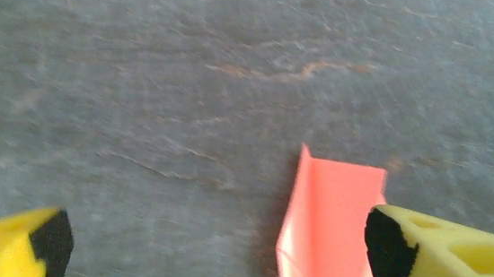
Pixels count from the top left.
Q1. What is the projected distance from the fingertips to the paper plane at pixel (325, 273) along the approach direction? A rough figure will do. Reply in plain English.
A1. I'd say 9 centimeters.

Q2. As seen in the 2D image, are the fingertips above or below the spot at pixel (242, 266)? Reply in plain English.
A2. In the 2D image, the fingertips are above the spot at pixel (242, 266).

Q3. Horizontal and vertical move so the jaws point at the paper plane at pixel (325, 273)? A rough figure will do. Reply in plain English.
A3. 8 centimeters right and 14 centimeters down should do it.

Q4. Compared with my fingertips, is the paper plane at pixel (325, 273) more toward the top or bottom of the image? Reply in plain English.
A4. The paper plane at pixel (325, 273) is nearer the bottom of the image than the fingertips.

